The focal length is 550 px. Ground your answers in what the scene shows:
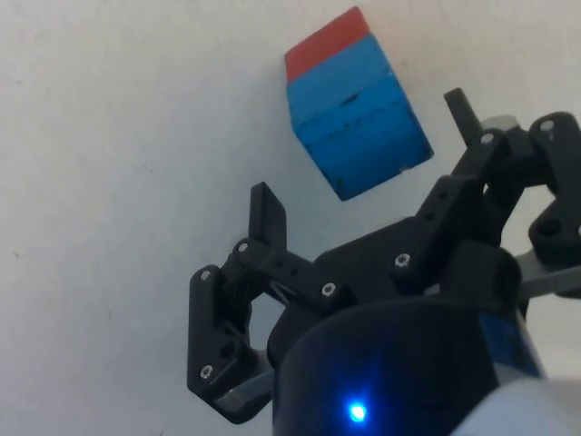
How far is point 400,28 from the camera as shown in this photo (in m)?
0.319

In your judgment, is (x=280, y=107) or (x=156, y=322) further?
(x=156, y=322)

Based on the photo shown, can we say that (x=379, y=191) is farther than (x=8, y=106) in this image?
Yes

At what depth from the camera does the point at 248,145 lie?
361 millimetres

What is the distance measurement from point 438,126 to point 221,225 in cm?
16.5

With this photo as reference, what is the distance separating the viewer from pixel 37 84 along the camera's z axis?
32.9cm

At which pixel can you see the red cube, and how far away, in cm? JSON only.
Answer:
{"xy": [328, 44], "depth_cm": 29.2}

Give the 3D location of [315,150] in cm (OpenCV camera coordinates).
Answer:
(1.1, -3.5, 25.1)

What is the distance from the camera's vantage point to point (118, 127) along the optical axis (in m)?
0.349

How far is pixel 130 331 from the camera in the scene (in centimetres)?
46.2

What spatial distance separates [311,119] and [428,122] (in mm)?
141

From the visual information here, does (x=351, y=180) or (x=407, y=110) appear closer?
(x=407, y=110)

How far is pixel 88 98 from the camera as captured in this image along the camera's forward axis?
0.336 meters

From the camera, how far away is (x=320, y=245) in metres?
0.415

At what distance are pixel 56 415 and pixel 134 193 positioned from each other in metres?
0.273

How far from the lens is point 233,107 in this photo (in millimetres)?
344

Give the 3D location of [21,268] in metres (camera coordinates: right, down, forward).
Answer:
(-0.202, 0.030, 0.414)

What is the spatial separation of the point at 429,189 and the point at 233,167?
13.8 cm

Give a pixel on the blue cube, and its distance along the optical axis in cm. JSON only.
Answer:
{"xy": [356, 125], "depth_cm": 24.4}
